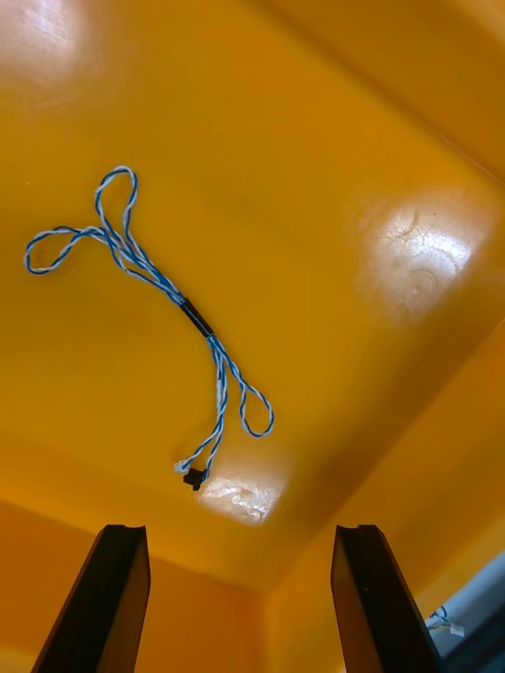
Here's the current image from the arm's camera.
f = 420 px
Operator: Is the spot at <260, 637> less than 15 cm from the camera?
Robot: no
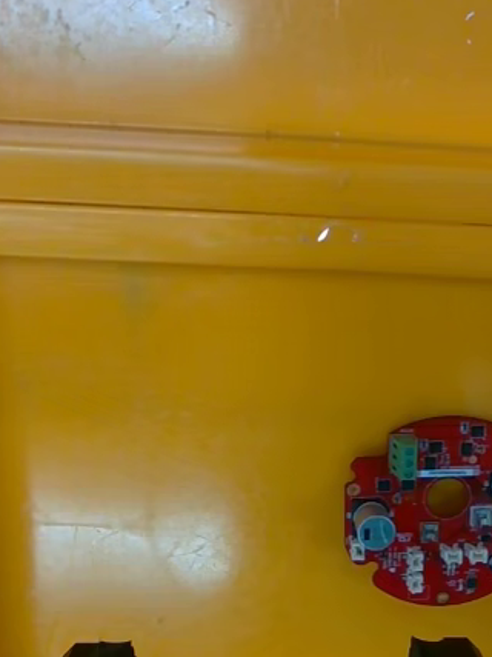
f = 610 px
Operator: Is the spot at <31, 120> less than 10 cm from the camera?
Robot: no
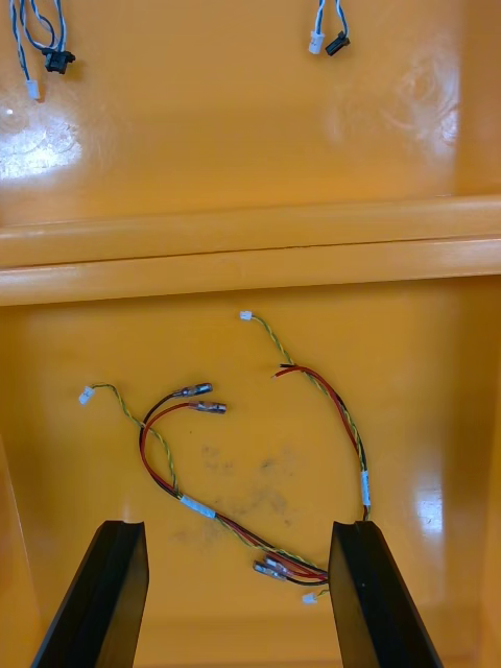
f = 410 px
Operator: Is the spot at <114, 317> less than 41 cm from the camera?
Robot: yes
